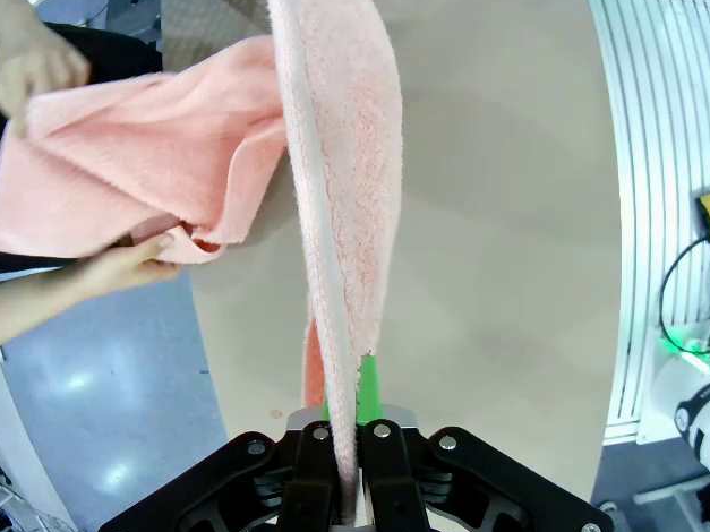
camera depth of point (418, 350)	20.7 in
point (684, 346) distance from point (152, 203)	33.5 in
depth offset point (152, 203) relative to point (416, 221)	-2.6 in
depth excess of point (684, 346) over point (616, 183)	4.8 in
